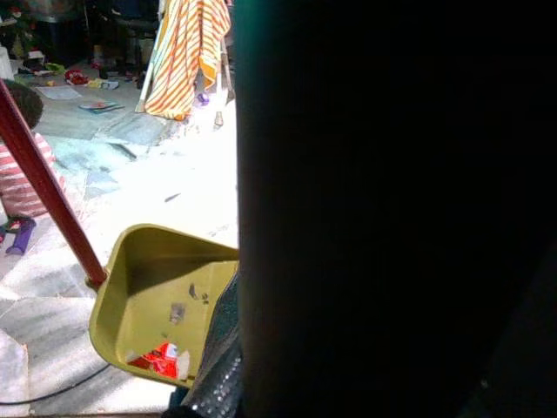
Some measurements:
The point at 30,391 or the point at 264,261, farther from camera?
=> the point at 30,391
The point at 320,325 is how far from the camera?
=> 6.2 centimetres
How far is the point at 105,203 from the point at 30,391?
=> 71.4 centimetres
the depth at the point at 257,320?
=> 6.7 centimetres
